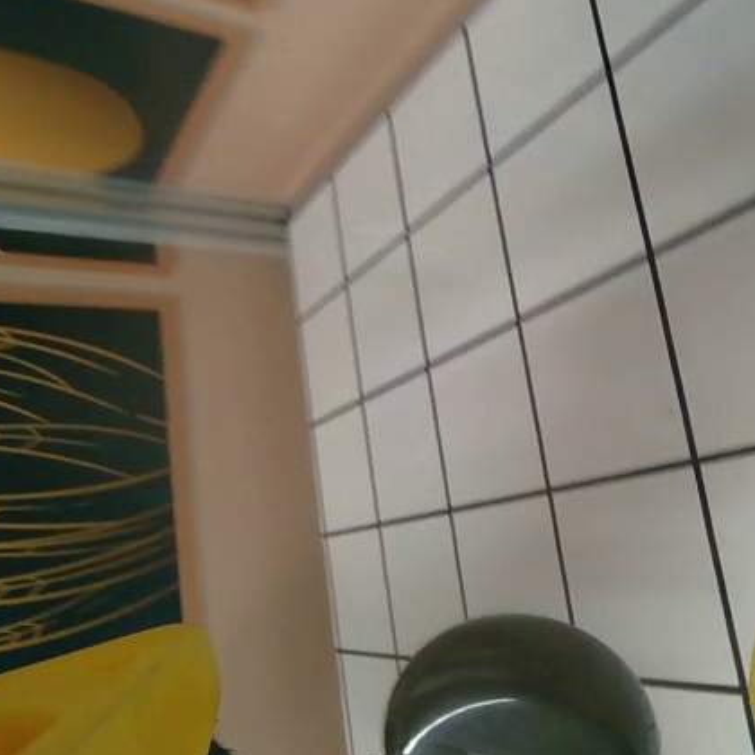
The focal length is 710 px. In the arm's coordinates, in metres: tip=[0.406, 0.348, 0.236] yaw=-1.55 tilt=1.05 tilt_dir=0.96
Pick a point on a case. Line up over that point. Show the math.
Case: pixel (522, 721)
Spot straight below the gripper: right of the picture
Offset right in the picture ~ -0.017 m
Offset up in the picture ~ -0.018 m
Picture right, in the arm's axes = (cos(yaw), sin(yaw)) = (cos(-1.55), sin(-1.55)) = (0.021, -1.000)
Picture up, in the arm's axes = (-sin(yaw), cos(yaw)) = (1.000, 0.021)
Move = offset right * picture right + offset up * picture up = -0.017 * (0.021, -1.000) + (-0.018) * (1.000, 0.021) = (-0.018, 0.017) m
Goal = tip + move = (0.406, 0.348) + (-0.018, 0.017) = (0.388, 0.365) m
Length of the move = sqrt((-0.018)**2 + 0.017**2) = 0.025 m
Lined up before moving (within 0.02 m)? 0.025 >= 0.02, so no
